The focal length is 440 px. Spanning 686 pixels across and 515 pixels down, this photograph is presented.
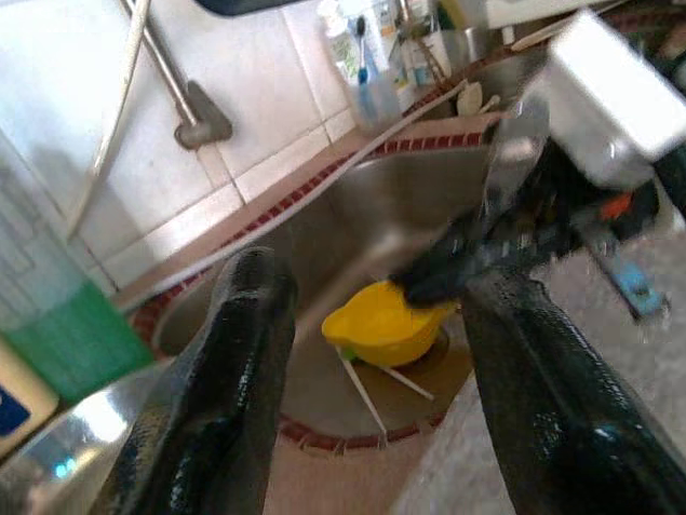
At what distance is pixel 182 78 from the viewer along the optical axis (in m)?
0.503

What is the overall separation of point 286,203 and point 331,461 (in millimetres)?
371

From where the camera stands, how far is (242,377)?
0.063 metres

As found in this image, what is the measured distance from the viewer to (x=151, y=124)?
0.481m

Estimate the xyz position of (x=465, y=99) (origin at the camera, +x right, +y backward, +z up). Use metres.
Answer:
(0.220, -0.779, 0.284)

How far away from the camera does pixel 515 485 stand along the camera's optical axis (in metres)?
0.072

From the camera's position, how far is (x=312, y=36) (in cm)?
64.2

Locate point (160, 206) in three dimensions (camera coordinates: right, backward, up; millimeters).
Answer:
(-208, -497, 58)

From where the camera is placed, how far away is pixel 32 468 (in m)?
0.233

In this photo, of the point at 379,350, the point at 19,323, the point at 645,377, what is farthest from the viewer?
the point at 379,350

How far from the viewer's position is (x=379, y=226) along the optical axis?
618mm

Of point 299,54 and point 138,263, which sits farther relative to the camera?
point 299,54

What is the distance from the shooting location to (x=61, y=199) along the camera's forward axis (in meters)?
0.424

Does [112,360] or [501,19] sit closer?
[112,360]

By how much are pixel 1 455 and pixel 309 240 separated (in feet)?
1.164

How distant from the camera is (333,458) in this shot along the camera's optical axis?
210 millimetres

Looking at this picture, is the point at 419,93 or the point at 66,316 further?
the point at 419,93

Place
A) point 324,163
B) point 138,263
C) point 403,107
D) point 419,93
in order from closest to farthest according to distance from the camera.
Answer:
point 138,263
point 324,163
point 403,107
point 419,93

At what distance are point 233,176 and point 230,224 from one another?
0.229 ft

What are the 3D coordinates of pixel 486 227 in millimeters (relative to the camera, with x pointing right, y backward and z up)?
(53, -159, 11)

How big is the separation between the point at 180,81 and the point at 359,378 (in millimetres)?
374

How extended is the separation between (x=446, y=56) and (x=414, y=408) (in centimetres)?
65.1

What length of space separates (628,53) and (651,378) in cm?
12.2
